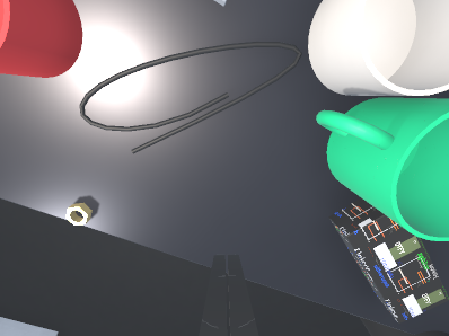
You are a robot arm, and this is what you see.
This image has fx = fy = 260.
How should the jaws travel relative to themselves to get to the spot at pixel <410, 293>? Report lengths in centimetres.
right: 18.5, down: 13.5, forward: 13.5
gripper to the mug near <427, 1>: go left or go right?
right
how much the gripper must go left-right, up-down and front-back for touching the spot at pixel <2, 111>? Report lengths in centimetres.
left: 19.1, up: 3.5, forward: 17.1
